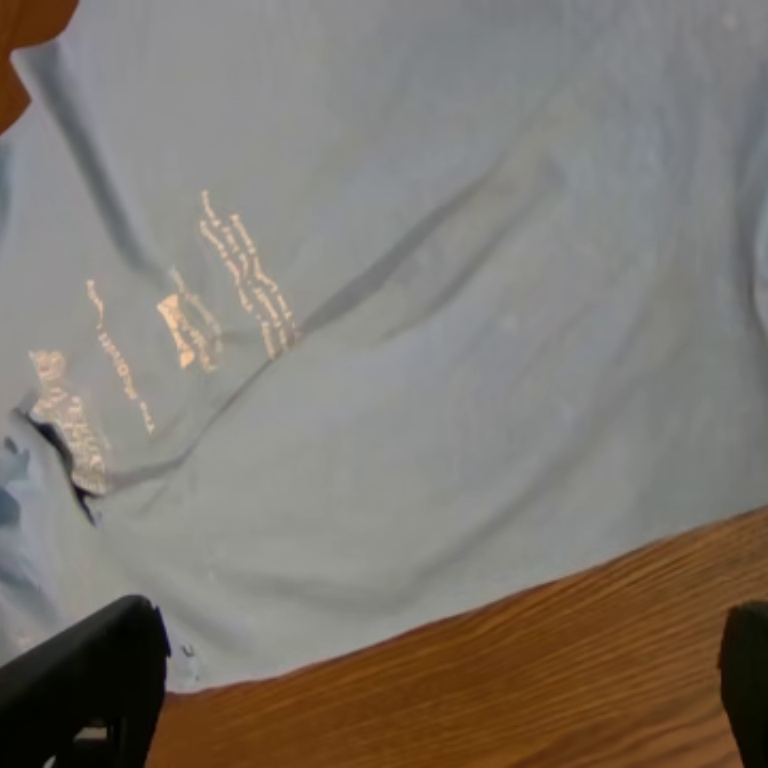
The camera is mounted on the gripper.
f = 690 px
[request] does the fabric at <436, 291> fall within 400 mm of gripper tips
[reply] Yes
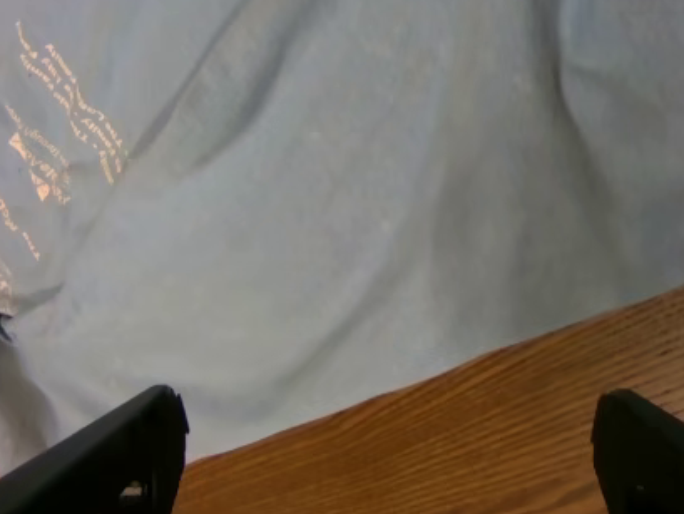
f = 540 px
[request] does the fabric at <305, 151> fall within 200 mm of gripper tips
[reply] Yes
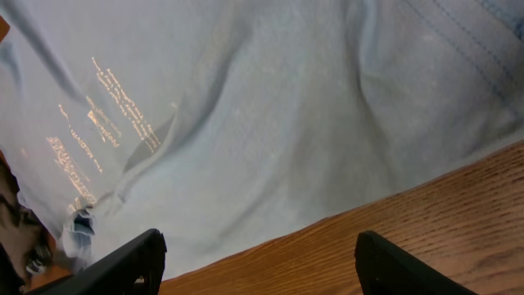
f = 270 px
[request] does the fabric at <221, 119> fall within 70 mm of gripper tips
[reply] No
